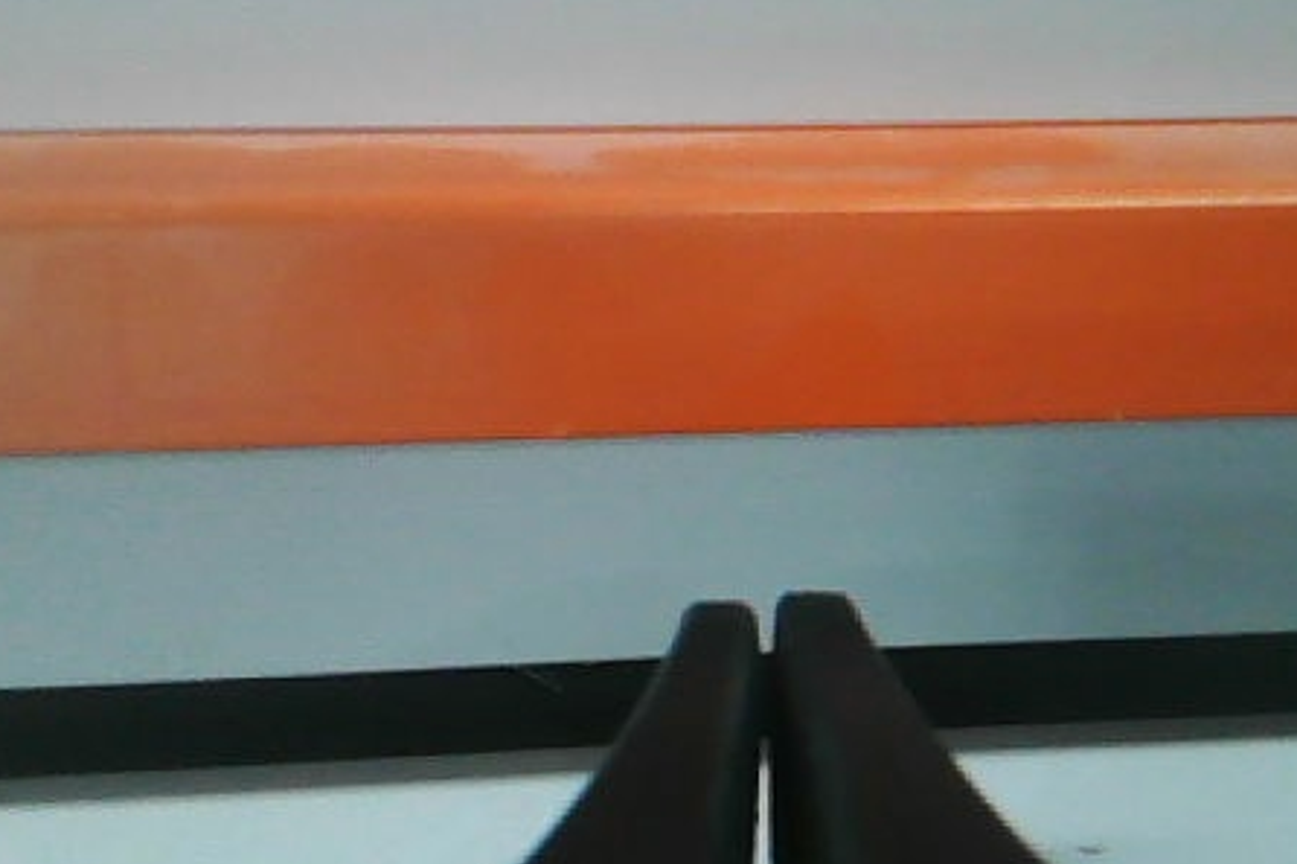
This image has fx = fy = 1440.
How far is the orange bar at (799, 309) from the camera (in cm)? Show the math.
Real span ≈ 2.8 cm
Edges: (798, 130), (801, 427)
Apparent span = √((801 − 798)² + (427 − 130)²) = 297 px
Distance = focal length × real span / apparent span = 1440 × 2.8 / 297 = 13.6 cm
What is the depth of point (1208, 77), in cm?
14.1
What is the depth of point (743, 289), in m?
0.13
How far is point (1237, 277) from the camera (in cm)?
13.3
